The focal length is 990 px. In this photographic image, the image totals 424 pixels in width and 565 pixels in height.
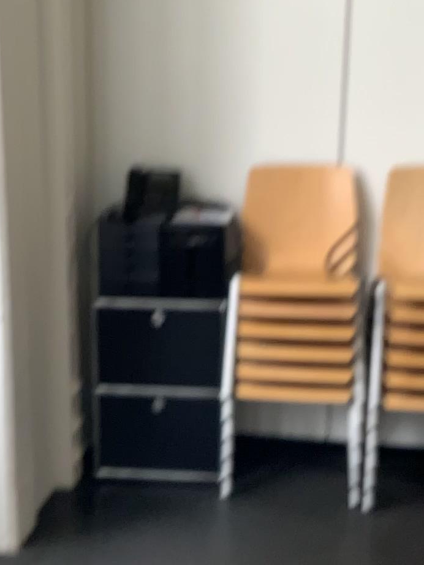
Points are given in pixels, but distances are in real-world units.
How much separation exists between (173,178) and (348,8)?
934 millimetres

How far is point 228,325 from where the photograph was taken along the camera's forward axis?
3.67 meters

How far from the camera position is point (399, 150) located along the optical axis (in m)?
3.92

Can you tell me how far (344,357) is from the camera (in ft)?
11.7

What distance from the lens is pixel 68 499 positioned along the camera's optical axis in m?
3.64

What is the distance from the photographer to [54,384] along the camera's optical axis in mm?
3562

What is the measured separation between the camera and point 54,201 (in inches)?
137

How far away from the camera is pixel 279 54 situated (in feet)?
12.8

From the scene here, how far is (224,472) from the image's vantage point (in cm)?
376

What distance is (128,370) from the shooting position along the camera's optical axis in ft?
12.6

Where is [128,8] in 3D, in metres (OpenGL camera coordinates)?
(-0.33, 1.09, -3.94)

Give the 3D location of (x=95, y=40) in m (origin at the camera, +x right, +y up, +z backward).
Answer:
(-0.47, 0.98, -4.00)

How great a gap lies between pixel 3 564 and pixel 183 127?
1849 mm

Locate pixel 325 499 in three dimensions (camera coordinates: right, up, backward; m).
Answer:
(0.41, -0.79, -3.64)
